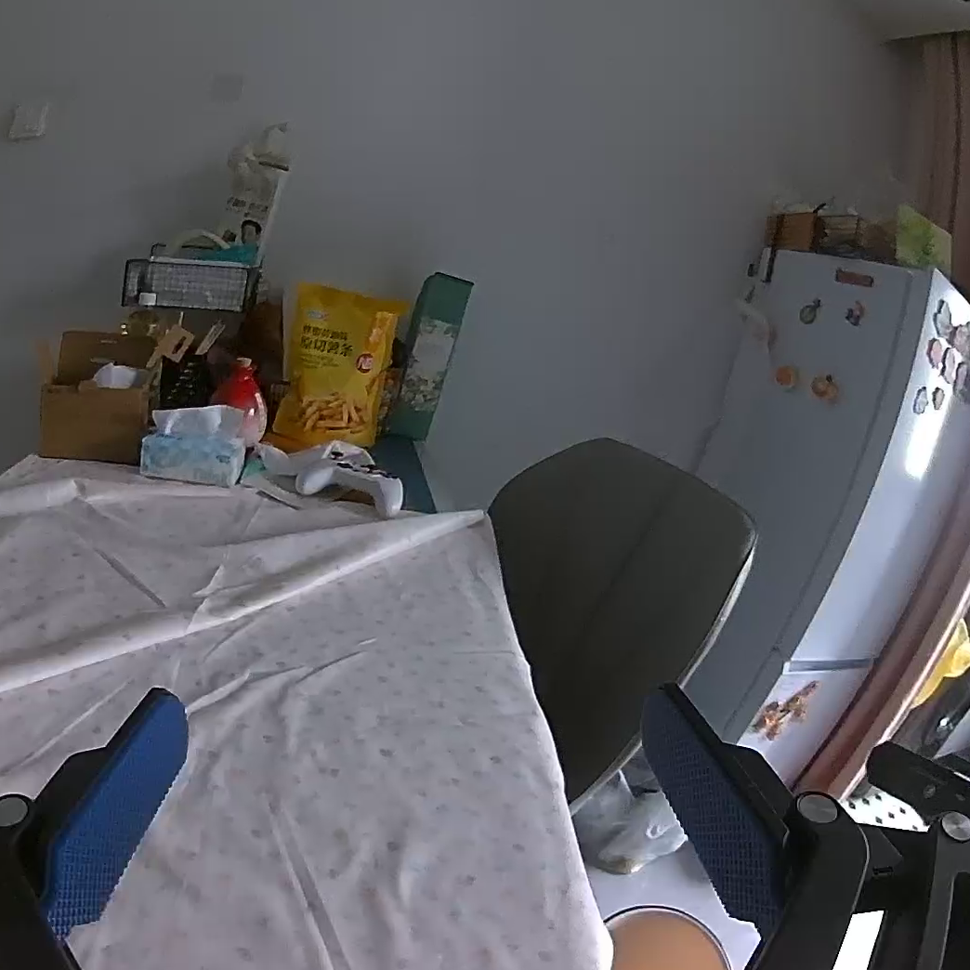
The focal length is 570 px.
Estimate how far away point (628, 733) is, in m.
0.712
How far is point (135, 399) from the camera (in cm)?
72.3
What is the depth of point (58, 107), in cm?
81.9
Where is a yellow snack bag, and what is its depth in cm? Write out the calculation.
Position in the image: (335, 371)
Edges: (285, 361), (386, 383)
Apparent size = sqrt((386 - 285)^2 + (383 - 361)^2) = 103 px
Real size: about 18.7 cm
Depth = focal length * real size / apparent size = 570 * 18.7 / 103 = 103.5 cm
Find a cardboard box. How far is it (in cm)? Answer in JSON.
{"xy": [92, 400], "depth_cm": 70.2}
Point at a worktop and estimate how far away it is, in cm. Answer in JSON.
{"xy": [190, 680], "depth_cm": 42.8}
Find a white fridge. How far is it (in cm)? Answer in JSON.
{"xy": [849, 514], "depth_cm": 87.2}
